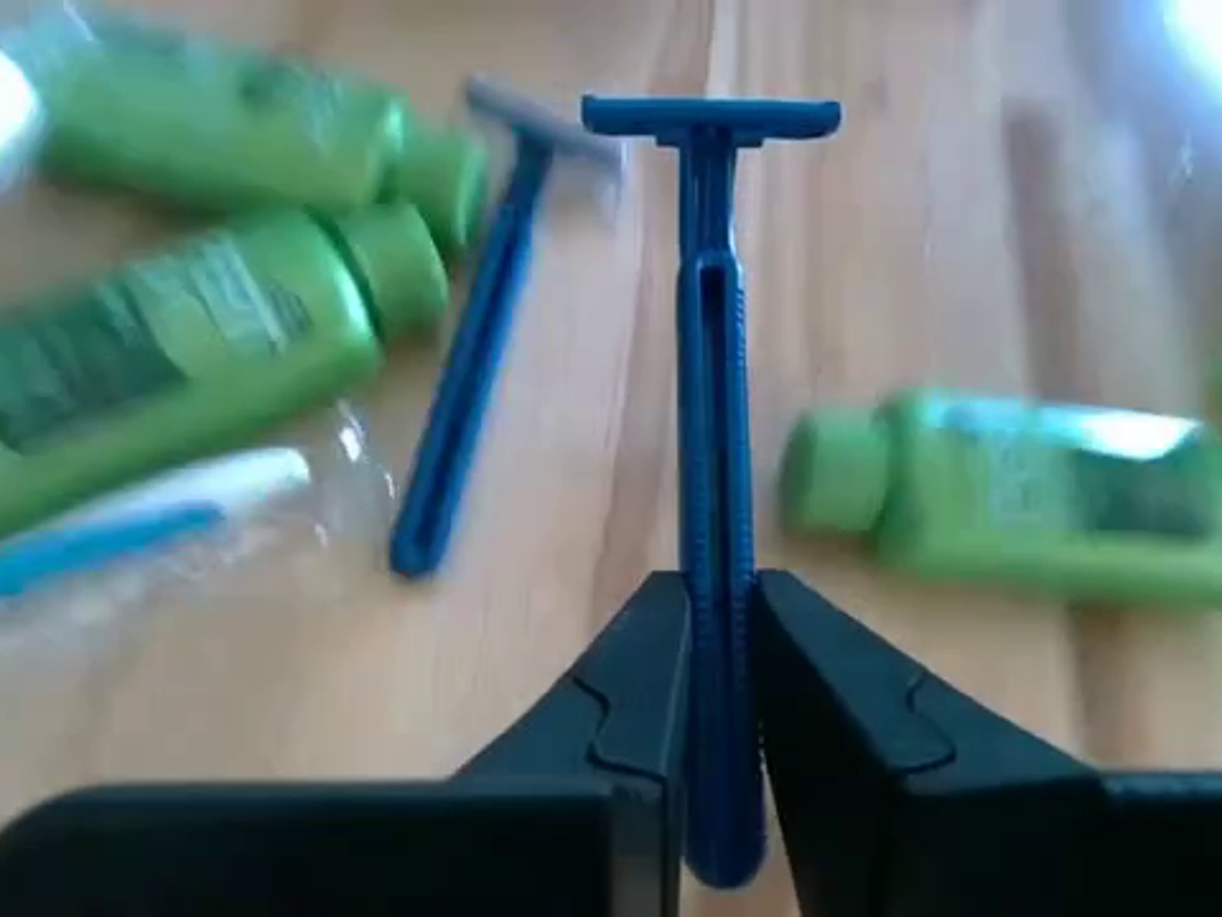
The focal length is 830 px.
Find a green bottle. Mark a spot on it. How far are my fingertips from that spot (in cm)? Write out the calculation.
Where the fingertips would meet: pixel (730, 600), depth ≈ 10.9 cm
Green bottle: pixel (77, 390), depth ≈ 13.4 cm
Ahead = object depth - fingertip depth = 13.4 - 10.9 = 2.5 cm
Right of the fingertips ≈ -10.4 cm
Down from the fingertips ≈ -3.0 cm
Total distance = √(ahead² + right² + down²) = √(2.5² + (-10.4)² + (-3.0)²) = 11.1 cm
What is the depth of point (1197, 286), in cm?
22.2
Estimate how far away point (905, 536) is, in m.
0.150
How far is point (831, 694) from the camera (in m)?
0.072
